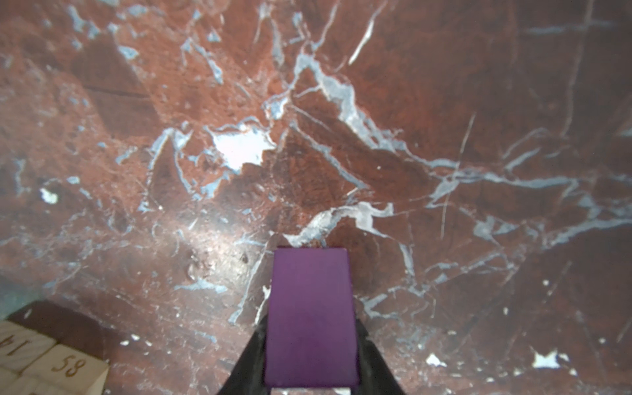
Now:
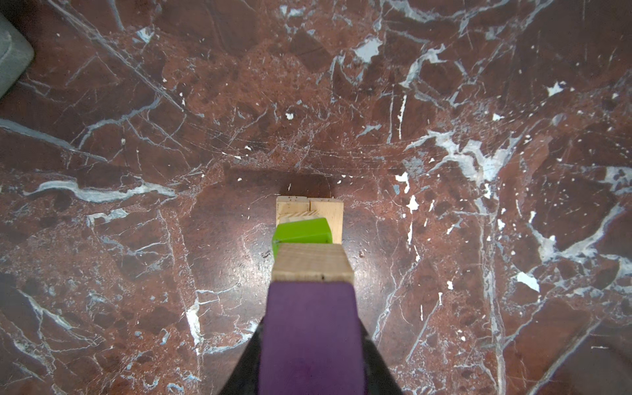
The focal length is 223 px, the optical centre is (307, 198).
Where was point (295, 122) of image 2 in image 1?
[58, 212]
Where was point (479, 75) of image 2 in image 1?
[435, 285]
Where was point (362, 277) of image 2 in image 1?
out of view
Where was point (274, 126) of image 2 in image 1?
[12, 202]
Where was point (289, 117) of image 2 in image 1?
[48, 198]
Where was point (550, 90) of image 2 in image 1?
[538, 358]
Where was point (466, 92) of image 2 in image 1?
[400, 302]
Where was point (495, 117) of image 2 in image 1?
[432, 358]
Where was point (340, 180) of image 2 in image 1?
[127, 340]
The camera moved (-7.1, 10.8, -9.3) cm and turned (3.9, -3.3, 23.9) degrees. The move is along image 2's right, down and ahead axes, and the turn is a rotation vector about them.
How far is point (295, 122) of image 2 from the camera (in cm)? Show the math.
In image 1: (58, 212)
Lens distortion: small
With the camera's turn undone = (58, 212) rotated by (-3.9, 3.3, -23.9) degrees = (108, 319)
Parallax in y = 319 - 122 = 197 px
Pixels from centre = 319 - 198 = 121 px
Depth = (focal length · move down - pixels from centre · move ahead) / parallax = (223 · 10.8 - 121 · (-9.3)) / 197 = (2408.4 - (-1125.3)) / 197 = 3533.7 / 197 = 17.9 cm
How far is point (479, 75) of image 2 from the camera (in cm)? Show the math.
In image 1: (435, 285)
Lens distortion: small, but non-square pixels can throw off triangulation
Depth by eye ≈ 18.0 cm
